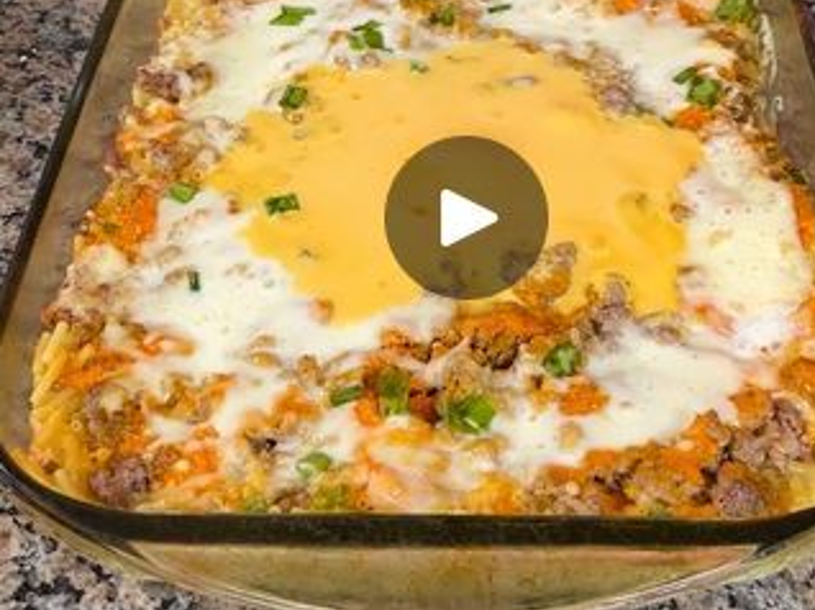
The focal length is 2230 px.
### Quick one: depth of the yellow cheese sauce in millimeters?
698 mm

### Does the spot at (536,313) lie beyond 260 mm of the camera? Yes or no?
Yes

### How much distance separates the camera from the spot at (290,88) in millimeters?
704 mm

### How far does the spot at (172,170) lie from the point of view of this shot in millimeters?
678 mm

